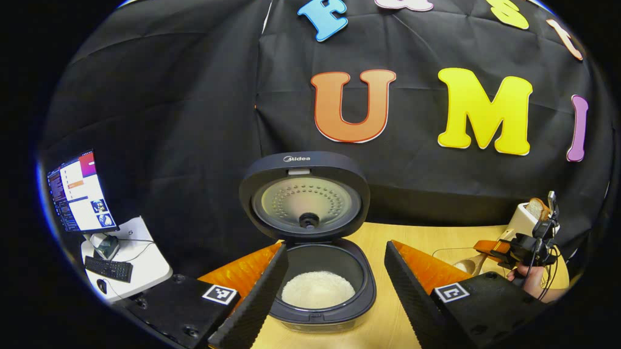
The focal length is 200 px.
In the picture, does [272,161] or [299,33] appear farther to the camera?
[299,33]

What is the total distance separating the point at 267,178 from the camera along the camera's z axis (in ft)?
0.884

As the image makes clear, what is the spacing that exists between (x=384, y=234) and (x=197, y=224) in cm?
77.1

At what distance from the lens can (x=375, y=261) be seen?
471mm

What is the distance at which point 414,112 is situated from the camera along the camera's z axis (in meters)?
0.501

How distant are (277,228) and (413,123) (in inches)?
19.78

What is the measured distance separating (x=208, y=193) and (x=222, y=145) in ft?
0.778

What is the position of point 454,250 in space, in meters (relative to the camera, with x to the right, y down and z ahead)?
(0.430, 0.277, 0.432)

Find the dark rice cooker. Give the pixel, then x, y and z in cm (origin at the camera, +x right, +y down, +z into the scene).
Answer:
[322, 286], at (1.5, 27.4, 35.1)

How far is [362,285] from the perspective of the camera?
257 millimetres

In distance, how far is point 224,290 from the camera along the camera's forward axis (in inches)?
2.92

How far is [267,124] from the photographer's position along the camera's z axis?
2.596 feet

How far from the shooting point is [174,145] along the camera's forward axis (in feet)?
2.049

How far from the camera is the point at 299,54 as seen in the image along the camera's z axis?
67.0 centimetres

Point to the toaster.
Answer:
(526, 216)

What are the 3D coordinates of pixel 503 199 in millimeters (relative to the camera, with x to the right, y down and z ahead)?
(632, 109, 397)

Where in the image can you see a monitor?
[78, 192]

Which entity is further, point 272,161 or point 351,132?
point 351,132

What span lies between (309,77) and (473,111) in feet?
1.995

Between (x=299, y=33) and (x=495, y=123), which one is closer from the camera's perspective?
(x=495, y=123)

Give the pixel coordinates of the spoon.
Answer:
(477, 262)
